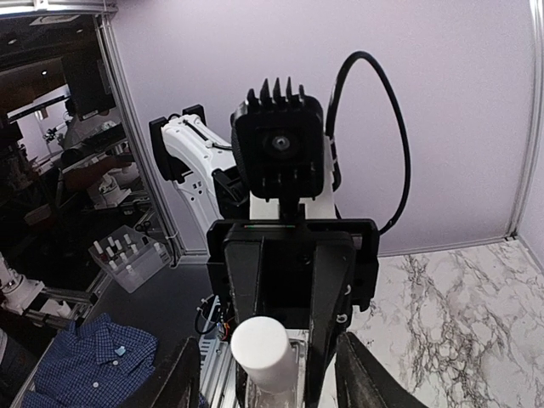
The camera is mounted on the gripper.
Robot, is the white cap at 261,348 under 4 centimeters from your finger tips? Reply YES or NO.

YES

